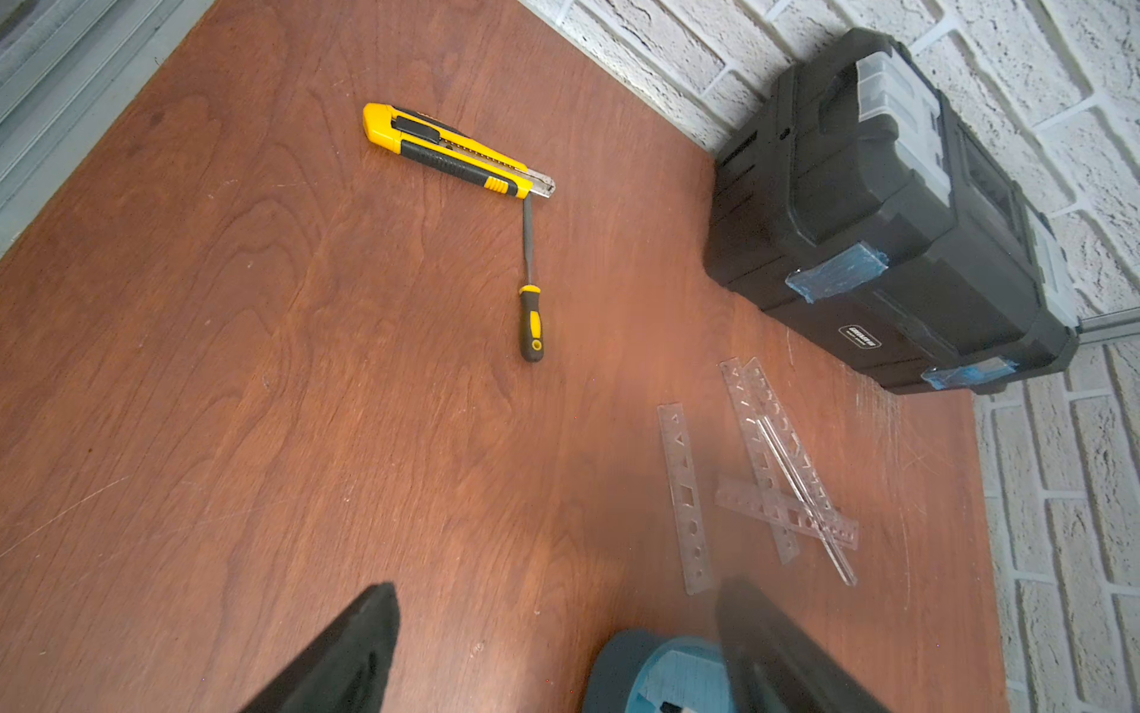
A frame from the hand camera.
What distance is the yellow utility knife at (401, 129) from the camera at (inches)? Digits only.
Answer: 12.2
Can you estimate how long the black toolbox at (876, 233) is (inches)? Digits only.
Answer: 16.9
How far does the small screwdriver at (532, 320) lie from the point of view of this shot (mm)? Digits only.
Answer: 329
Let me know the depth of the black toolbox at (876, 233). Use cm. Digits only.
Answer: 35.6
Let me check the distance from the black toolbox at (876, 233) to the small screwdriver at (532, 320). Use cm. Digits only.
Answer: 31.6
